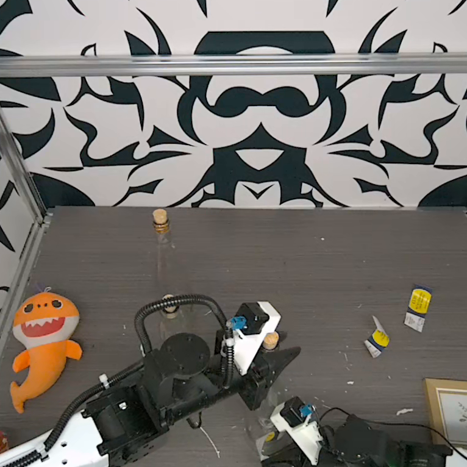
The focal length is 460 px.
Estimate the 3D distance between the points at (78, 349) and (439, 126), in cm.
94.9
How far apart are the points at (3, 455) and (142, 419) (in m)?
0.14
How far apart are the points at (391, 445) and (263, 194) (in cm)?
76.7
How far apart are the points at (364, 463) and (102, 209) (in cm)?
94.4
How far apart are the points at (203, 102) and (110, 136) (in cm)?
24.2
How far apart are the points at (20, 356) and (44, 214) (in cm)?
47.6
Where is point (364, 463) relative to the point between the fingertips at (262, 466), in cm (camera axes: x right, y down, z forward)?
12.2, -7.1, -15.3
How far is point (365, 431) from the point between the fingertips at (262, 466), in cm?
22.0
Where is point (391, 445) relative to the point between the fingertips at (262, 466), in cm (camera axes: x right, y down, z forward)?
16.2, -8.8, -13.8
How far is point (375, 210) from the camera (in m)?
1.26
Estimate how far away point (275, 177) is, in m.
1.19
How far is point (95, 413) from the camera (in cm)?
52.4
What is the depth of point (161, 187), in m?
1.21
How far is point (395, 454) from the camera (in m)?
0.62
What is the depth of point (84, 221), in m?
1.23
